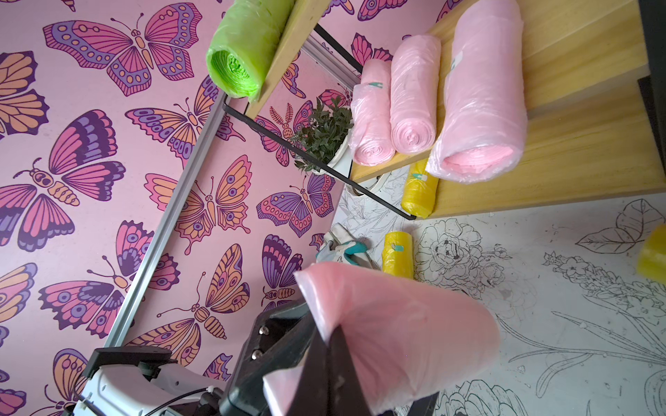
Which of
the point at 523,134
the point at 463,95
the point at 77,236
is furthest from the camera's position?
the point at 77,236

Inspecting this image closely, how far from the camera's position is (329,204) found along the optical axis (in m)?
0.770

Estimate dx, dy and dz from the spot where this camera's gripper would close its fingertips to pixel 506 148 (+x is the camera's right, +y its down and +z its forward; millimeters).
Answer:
(126, -87, 69)

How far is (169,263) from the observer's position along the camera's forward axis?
55.7 centimetres

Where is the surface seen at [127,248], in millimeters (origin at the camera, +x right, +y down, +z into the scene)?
(-443, 93, 520)

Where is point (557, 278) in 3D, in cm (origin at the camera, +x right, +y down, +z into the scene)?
(26.1, 7.9, 26.4)

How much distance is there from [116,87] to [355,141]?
1.853ft

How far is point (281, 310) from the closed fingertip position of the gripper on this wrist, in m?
0.082

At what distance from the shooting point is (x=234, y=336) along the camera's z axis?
2.075 ft

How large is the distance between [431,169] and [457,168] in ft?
0.067

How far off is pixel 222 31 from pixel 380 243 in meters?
0.426

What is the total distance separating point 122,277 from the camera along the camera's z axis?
517 mm

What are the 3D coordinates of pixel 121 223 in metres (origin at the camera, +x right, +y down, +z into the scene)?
(-0.453, 0.040, 0.515)

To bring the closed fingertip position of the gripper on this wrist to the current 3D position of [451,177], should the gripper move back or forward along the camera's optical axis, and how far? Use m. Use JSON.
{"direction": "forward", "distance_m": 0.112}

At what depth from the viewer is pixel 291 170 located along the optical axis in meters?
0.705

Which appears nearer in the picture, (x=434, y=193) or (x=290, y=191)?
(x=434, y=193)

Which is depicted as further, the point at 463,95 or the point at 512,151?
the point at 463,95

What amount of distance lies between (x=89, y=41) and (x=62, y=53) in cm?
5.3

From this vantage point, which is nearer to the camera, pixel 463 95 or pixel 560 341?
pixel 463 95

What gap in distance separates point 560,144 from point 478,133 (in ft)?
0.763

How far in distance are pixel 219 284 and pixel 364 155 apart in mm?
517

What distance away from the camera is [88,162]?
0.488 m

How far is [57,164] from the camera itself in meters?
0.467

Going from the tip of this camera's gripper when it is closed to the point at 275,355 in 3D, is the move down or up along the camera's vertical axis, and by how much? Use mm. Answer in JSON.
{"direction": "down", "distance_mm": 28}

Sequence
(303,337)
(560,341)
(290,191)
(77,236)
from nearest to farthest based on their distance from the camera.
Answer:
(303,337), (560,341), (77,236), (290,191)

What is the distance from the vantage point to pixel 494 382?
27.6 centimetres

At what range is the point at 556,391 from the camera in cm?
23.6
